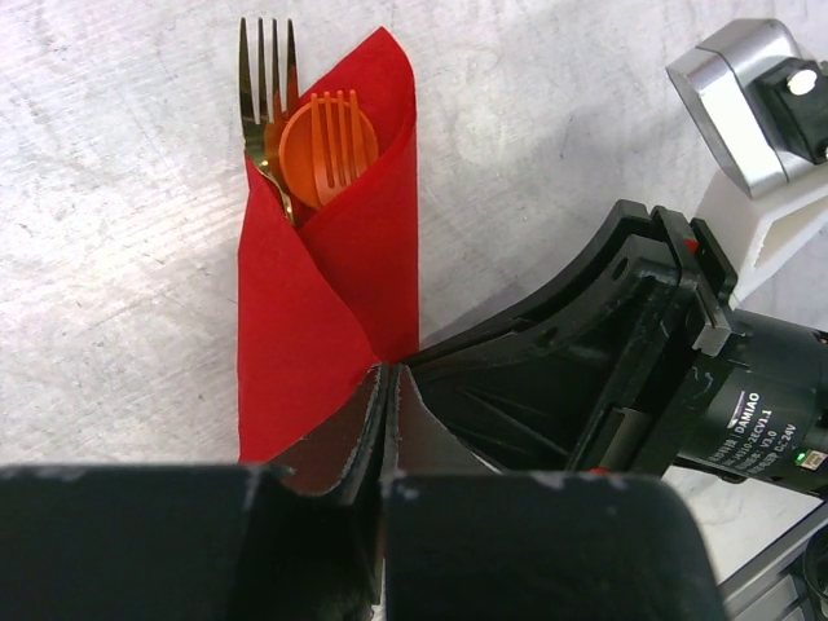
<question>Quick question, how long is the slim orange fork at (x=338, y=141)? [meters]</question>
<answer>About 0.035 m.</answer>
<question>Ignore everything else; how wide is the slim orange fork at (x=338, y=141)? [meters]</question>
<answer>It measures about 0.021 m.</answer>
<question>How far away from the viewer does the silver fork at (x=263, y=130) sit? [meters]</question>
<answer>Its depth is about 0.202 m.</answer>
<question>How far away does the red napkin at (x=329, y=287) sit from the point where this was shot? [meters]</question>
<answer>Somewhere near 0.189 m.</answer>
